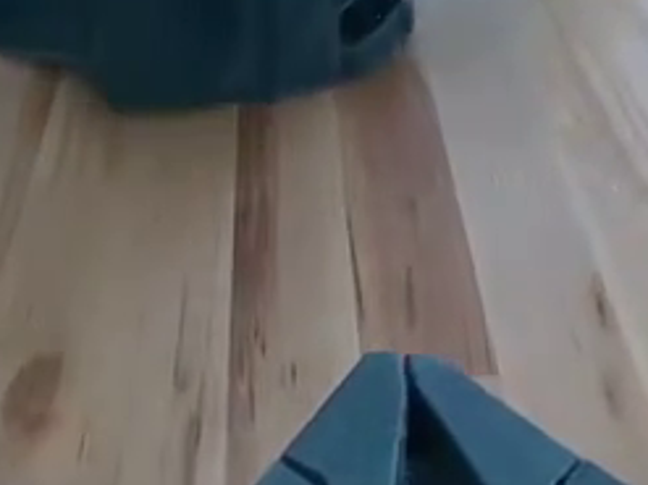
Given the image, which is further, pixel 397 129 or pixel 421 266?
pixel 397 129

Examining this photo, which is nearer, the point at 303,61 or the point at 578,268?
the point at 578,268

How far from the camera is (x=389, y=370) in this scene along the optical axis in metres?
0.099

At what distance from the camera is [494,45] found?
0.399m

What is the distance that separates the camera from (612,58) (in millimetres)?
385

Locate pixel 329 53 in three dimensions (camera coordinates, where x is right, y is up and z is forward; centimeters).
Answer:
(0.3, 8.3, 37.6)

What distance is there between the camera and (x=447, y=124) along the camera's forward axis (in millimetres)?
359

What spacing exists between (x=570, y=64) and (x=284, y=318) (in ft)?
0.621

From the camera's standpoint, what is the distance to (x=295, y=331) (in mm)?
285

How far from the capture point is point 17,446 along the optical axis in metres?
0.261

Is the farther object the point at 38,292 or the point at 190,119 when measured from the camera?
the point at 190,119

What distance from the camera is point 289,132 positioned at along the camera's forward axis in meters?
0.361

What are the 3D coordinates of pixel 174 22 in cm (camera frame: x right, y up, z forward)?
(-6.3, 9.4, 36.4)

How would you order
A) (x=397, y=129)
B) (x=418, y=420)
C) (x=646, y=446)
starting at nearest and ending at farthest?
(x=418, y=420) → (x=646, y=446) → (x=397, y=129)

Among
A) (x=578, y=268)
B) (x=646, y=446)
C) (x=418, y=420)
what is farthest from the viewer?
(x=578, y=268)

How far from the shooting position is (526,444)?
78 mm

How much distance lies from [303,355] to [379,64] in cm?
16.8

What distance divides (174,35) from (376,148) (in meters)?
0.100

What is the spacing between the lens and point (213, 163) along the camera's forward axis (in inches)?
13.78

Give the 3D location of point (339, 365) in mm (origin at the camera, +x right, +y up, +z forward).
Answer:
(5, -39, 274)

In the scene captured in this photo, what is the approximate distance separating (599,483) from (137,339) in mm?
234

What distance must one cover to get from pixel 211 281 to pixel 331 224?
0.050m

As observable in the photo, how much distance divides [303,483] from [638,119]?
0.320 metres
